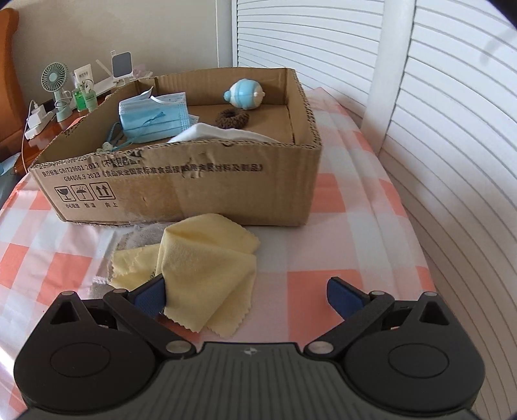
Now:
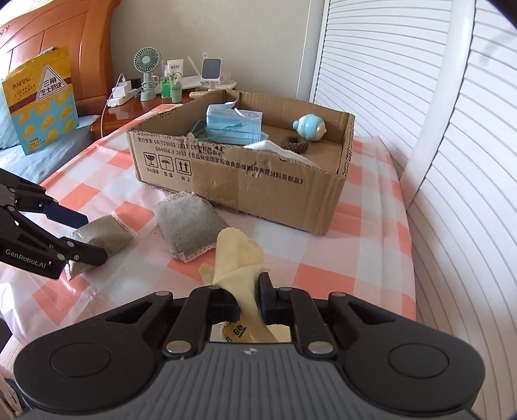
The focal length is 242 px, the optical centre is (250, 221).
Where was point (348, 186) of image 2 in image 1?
hidden
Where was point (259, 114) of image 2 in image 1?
[182, 94]
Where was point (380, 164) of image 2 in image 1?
[334, 117]
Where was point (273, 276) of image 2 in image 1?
[260, 301]
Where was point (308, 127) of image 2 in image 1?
[243, 94]
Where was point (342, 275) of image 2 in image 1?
[343, 269]
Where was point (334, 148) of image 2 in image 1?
[278, 112]
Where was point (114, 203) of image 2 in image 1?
[45, 260]
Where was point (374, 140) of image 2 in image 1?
[316, 91]
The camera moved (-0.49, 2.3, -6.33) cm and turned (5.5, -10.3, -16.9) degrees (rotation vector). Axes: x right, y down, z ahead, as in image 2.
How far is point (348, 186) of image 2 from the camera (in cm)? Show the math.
In image 1: hidden, so can't triangulate
Depth by eye ≈ 31.8 cm
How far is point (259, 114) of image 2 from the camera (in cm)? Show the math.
In image 1: (182, 94)
Lens distortion: too large to triangulate
Depth by eye ≈ 34.8 cm
